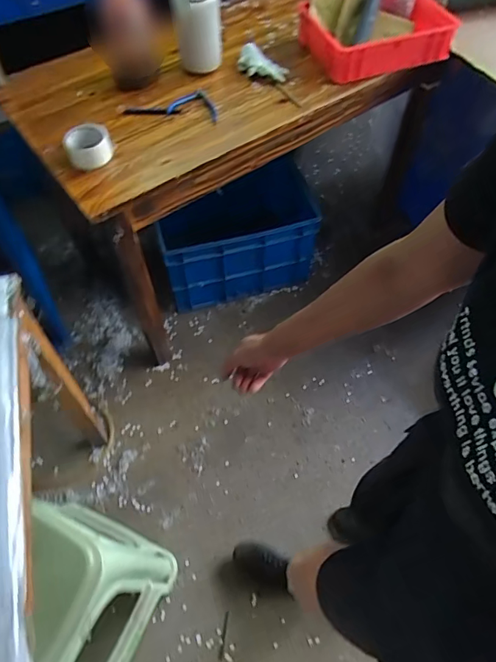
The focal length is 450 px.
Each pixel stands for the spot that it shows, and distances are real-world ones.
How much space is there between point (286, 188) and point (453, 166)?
807 mm

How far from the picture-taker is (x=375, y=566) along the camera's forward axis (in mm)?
563

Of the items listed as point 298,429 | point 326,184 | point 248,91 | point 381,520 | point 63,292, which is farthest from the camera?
point 326,184

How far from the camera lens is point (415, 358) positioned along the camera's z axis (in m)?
1.529

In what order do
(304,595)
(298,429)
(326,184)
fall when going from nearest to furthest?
(304,595) → (298,429) → (326,184)

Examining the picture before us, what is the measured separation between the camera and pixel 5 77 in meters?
1.129

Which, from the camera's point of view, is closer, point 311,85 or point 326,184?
point 311,85

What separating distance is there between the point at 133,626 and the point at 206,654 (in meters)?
0.229

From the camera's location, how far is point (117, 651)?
3.283 feet

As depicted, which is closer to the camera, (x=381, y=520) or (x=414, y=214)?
(x=381, y=520)

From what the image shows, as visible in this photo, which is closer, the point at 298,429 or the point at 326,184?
the point at 298,429

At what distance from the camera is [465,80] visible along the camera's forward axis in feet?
4.379

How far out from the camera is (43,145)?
1.037 m

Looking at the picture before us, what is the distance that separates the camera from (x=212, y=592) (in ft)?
3.911

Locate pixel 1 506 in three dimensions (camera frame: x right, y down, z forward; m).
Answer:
(-0.314, 0.223, 0.573)

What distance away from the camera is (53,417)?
1340 millimetres

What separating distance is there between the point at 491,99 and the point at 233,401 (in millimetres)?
1218

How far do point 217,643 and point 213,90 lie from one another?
1.389 meters

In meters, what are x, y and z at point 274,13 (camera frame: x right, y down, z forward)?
(0.078, -0.933, 1.321)

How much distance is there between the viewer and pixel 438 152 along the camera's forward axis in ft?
4.722

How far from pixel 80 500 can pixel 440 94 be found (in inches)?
63.28

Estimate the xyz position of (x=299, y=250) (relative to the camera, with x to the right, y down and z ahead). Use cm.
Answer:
(18.2, -28.3, 158.5)

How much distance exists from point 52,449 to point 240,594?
0.679 metres
